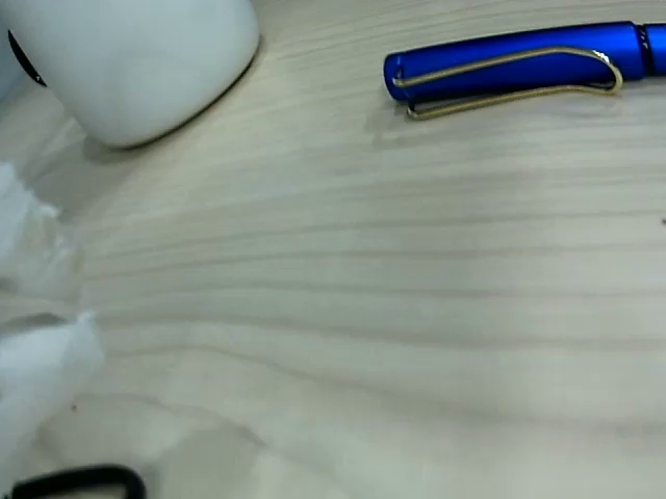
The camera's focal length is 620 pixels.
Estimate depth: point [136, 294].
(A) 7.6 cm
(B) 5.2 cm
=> A
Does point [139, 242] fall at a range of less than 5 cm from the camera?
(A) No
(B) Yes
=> A
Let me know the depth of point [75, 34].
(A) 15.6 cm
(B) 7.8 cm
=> B
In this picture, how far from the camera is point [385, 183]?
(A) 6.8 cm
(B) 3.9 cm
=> A
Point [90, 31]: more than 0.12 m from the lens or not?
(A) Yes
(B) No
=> B
